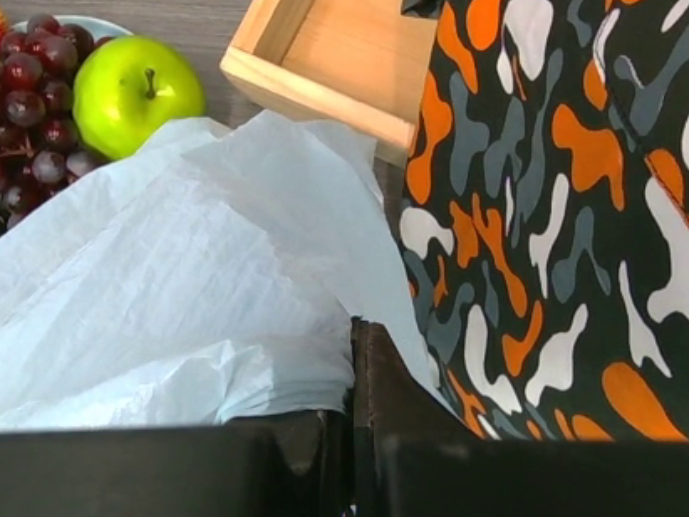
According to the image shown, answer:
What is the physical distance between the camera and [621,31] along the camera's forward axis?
0.178 metres

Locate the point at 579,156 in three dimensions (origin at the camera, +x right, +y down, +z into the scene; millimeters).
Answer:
(73, -32, 202)

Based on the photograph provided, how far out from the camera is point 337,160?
0.219 m

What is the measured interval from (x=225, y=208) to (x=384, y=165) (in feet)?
0.866

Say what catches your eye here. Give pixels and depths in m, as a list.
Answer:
- light-blue plastic bag (163, 291): 0.161 m

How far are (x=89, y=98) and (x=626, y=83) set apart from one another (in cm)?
30.6

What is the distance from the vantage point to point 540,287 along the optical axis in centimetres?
22.8

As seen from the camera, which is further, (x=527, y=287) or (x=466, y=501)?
(x=527, y=287)

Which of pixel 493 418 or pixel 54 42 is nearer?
pixel 493 418

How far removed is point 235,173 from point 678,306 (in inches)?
4.99

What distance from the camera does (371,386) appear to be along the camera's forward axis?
3.95 inches

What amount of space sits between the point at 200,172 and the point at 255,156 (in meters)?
0.021

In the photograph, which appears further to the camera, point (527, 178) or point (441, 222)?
point (441, 222)

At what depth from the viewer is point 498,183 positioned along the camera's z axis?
282mm

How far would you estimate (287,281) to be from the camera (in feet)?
0.511

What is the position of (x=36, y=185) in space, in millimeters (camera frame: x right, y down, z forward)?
(-181, -43, 389)

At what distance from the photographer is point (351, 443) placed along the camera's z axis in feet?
0.273

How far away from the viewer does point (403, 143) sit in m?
0.381
